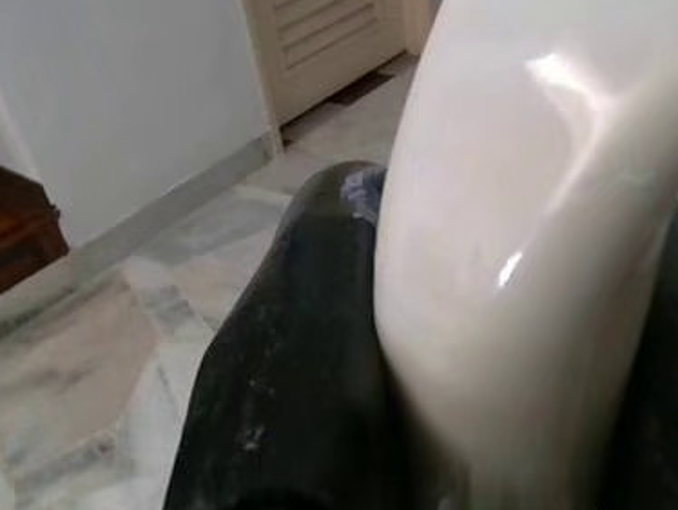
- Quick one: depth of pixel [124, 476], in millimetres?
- Approx. 1057 mm
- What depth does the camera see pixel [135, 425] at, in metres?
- Approx. 1.12 m
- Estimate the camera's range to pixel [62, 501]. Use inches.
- Approx. 41 in
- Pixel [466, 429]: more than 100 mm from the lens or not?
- No
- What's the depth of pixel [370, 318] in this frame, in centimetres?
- Approx. 6 cm
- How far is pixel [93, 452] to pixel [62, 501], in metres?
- Approx. 0.08 m
